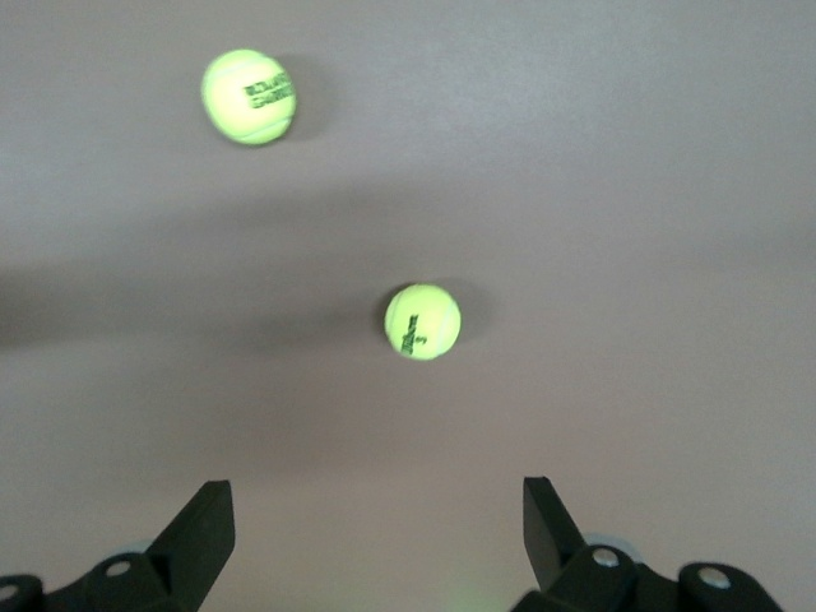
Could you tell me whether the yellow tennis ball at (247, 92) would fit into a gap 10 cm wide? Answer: Yes
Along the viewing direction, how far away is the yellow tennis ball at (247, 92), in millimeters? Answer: Roughly 366 mm
